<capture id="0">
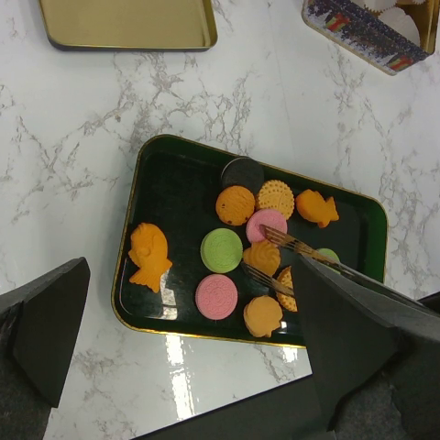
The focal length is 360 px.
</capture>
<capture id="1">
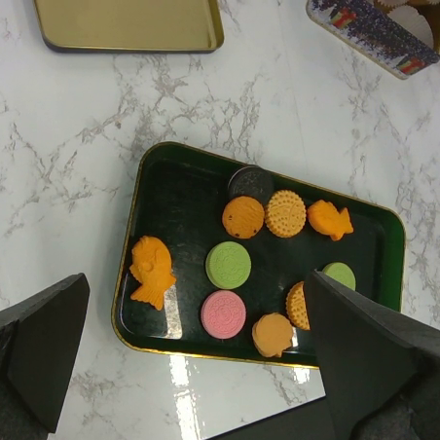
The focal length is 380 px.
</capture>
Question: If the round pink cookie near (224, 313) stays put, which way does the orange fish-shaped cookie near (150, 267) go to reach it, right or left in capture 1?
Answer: right

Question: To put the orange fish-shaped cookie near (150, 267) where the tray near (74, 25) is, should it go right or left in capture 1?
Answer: left

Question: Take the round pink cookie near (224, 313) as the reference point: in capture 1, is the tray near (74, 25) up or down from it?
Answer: up

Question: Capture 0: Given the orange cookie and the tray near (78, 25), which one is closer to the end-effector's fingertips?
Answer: the orange cookie

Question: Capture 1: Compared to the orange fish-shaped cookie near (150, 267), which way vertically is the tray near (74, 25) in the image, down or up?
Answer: up

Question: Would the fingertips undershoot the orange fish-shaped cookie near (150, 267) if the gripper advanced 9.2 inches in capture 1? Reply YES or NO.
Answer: NO

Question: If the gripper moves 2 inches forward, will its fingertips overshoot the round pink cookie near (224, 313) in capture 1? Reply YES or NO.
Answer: NO

